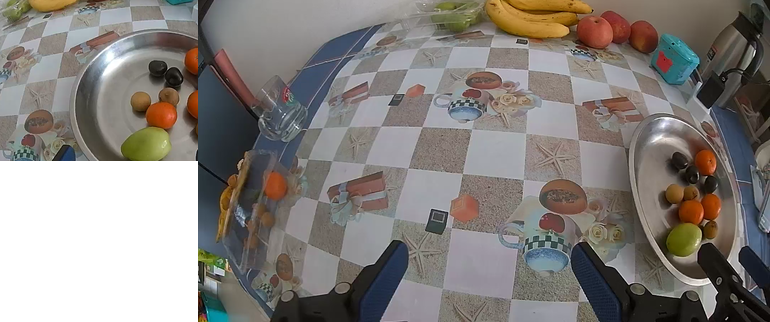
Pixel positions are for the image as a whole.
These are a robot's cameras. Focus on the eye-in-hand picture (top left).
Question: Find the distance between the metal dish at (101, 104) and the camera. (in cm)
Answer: 24.2 centimeters

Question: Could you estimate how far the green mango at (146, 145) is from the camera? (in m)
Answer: 0.163 meters

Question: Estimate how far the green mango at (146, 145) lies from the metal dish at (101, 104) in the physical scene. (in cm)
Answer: 9.6 centimeters

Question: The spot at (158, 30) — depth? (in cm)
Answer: 26.1 centimeters

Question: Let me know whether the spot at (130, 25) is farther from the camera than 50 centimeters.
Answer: no

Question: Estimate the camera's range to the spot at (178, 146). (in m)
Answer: 0.184 meters

